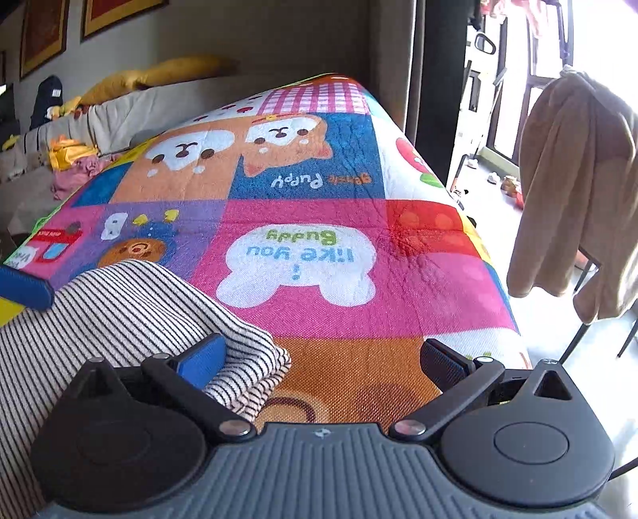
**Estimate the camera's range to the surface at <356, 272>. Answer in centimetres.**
26.9 centimetres

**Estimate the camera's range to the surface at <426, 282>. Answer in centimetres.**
25.2 centimetres

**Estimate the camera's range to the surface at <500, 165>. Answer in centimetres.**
257.4 centimetres

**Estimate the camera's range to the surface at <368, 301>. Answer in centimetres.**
23.7 centimetres

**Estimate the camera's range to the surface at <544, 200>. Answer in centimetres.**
69.3 centimetres

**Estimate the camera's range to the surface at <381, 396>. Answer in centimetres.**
16.6 centimetres

